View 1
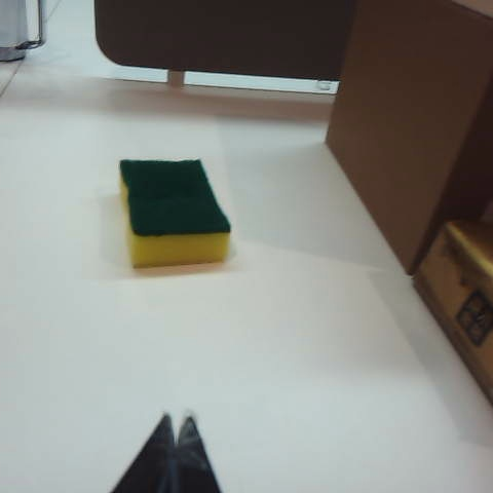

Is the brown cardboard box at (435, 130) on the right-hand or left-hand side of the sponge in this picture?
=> right
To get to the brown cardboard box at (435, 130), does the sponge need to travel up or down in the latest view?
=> up
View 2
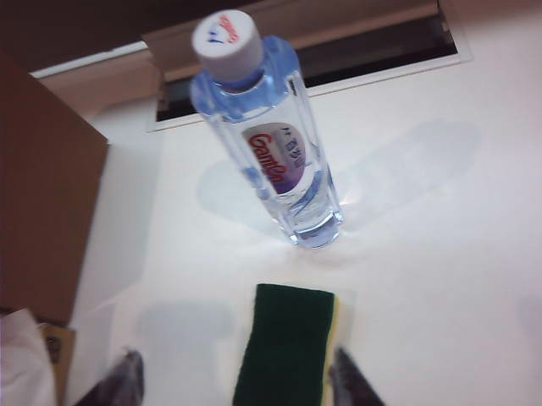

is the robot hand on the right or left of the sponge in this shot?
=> left
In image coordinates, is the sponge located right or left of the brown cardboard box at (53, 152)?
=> right
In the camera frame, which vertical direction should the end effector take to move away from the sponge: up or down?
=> up
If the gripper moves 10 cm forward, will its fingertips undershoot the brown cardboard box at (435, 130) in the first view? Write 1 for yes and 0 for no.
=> 1
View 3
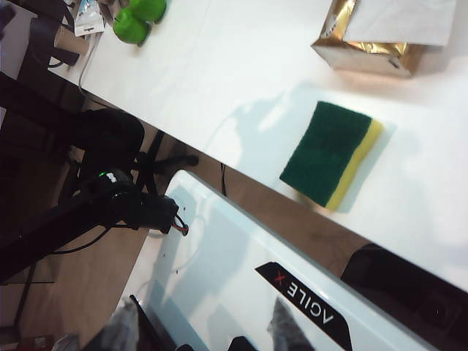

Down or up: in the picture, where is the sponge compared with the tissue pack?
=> down
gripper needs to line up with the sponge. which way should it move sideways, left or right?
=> right
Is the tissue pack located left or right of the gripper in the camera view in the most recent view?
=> right
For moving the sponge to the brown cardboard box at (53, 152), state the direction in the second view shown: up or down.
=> up
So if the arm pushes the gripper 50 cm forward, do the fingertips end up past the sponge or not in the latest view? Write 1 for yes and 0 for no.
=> 1
